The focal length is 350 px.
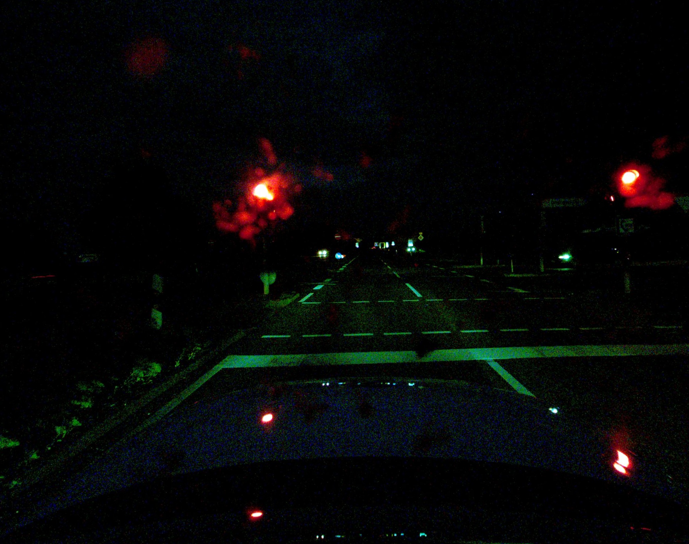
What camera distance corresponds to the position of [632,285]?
1184 cm

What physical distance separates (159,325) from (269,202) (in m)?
6.98

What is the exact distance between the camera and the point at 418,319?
23.8 ft

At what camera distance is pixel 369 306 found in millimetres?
8990

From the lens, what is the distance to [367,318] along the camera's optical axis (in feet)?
25.6

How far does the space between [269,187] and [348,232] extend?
24636 mm

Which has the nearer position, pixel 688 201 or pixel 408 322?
pixel 408 322

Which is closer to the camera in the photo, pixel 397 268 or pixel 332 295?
pixel 332 295

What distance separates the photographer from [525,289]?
468 inches

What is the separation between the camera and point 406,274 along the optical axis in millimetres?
19250

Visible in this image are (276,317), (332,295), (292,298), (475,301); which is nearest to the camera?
(276,317)

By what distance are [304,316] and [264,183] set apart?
16.6 ft

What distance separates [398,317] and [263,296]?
4.84 meters

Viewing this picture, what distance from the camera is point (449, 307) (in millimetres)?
8495

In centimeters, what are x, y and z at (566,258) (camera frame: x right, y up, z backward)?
(1430, 86, -2176)

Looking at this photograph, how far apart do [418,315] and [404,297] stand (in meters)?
2.85

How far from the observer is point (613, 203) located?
9616mm

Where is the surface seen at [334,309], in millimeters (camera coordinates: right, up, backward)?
(-238, -920, -8848)

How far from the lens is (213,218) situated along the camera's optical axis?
35725 millimetres

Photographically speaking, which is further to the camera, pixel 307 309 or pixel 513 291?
pixel 513 291

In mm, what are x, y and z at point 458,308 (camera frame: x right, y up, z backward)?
(2718, -875, -8288)

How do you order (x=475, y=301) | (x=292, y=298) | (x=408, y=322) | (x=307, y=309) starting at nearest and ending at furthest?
(x=408, y=322) → (x=307, y=309) → (x=475, y=301) → (x=292, y=298)

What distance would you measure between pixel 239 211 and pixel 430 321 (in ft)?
105
